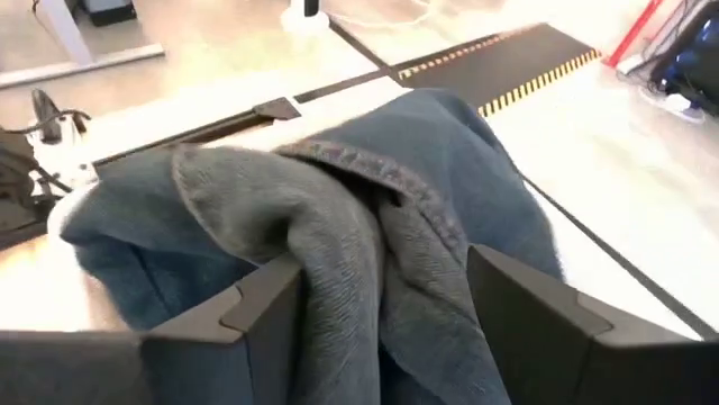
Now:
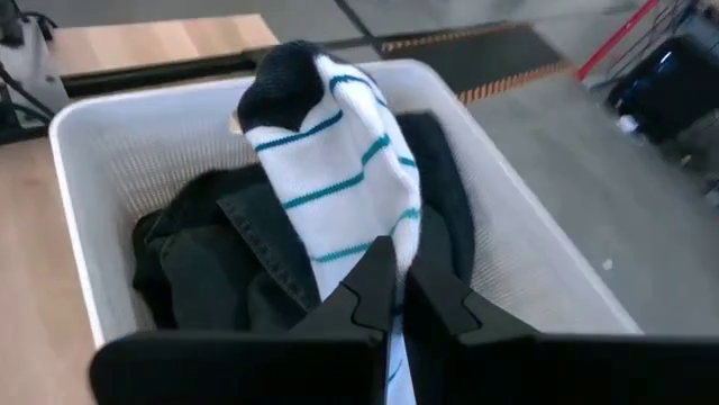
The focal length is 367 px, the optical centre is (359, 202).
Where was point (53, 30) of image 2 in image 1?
[87, 123]
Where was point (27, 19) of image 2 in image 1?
[63, 117]
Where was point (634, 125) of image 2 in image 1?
[685, 103]
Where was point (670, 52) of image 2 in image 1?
[710, 19]
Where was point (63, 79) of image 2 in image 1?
[95, 164]
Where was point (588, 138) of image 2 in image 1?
[634, 126]
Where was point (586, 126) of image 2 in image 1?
[630, 113]
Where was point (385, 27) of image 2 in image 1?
[399, 57]
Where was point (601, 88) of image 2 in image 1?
[639, 71]
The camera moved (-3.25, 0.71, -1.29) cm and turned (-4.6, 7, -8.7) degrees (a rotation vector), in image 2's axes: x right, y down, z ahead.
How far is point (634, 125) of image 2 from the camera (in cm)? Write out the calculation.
In image 1: (685, 103)
Lens distortion: small
Without the rotation = (685, 103) rotated by (4.6, -7, 8.7) degrees = (629, 126)
Shift in x = 629 - 634 = -5 px, too small to triangulate
Depth by eye: about 199.6 cm
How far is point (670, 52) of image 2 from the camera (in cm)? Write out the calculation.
In image 1: (710, 19)
Lens distortion: small
Without the rotation = (710, 19) rotated by (4.6, -7, 8.7) degrees = (666, 52)
Shift in x = 666 - 670 = -4 px, too small to triangulate
Depth by eye: about 181.4 cm
